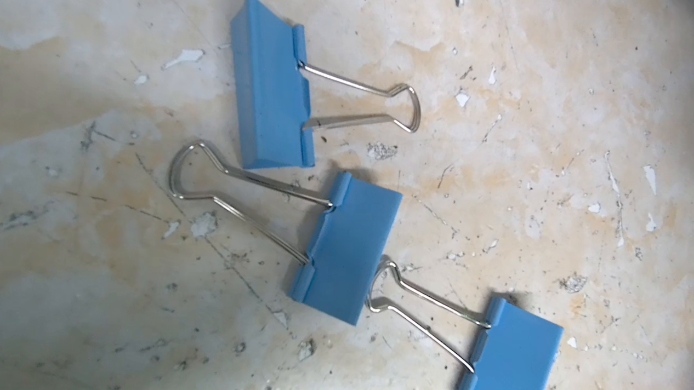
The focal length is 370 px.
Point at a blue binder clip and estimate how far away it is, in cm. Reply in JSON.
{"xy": [340, 259], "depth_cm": 14.0}
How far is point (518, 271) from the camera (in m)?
0.19
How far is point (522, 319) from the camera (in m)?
0.17
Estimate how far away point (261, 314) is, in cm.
13.8
